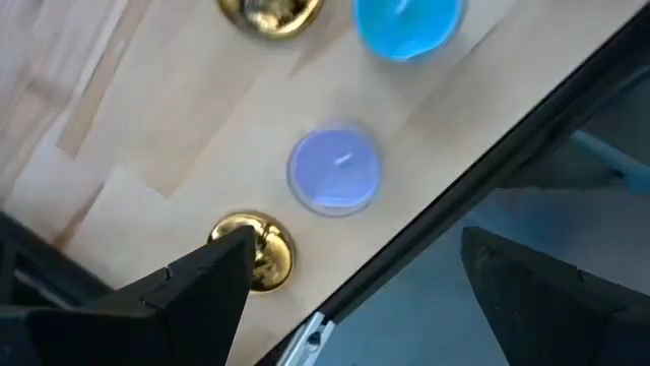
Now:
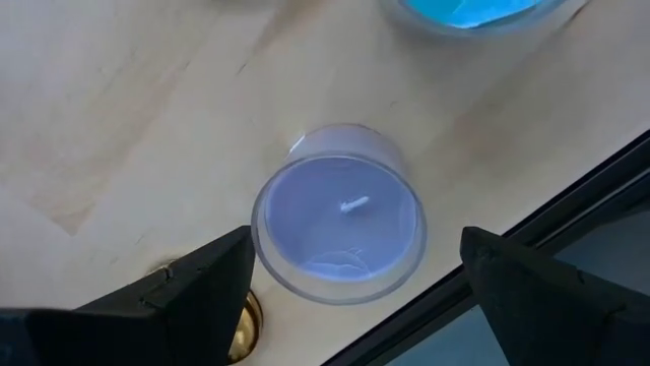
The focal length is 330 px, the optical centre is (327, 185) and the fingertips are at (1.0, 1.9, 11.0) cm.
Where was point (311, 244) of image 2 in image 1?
[319, 186]
